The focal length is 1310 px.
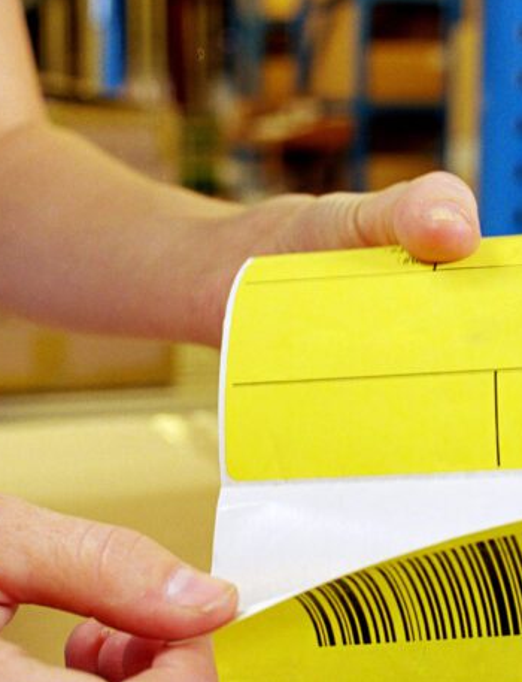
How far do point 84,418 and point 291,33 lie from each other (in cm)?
644

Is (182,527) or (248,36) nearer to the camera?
(182,527)

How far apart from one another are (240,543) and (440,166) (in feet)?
17.5

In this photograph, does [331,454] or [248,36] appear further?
[248,36]

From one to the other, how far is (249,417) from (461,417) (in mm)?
65

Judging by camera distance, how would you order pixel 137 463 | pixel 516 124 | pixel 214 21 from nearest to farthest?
pixel 137 463
pixel 516 124
pixel 214 21

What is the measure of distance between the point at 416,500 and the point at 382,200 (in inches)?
6.5

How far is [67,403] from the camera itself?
188 cm

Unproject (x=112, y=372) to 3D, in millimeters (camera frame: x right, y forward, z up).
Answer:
(-220, 1938, -47)

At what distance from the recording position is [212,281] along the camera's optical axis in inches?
24.7

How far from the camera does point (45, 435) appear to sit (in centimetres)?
109

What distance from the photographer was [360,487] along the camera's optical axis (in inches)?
15.5

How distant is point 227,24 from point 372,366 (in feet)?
41.3

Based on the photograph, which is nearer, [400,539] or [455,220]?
[400,539]

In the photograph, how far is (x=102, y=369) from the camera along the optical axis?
6.35 ft

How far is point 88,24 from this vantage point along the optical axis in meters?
13.7

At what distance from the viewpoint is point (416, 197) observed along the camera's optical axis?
475 mm

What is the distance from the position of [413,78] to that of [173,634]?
579 cm

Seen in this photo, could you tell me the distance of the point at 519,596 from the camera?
1.18 ft

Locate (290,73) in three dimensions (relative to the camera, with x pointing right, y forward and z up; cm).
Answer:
(16, 783, 153)

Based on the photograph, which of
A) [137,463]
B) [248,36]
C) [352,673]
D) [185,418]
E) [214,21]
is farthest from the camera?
[214,21]

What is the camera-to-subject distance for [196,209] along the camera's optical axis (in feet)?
2.22

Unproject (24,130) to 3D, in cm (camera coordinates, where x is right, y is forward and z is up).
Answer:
(-15, 82, 13)
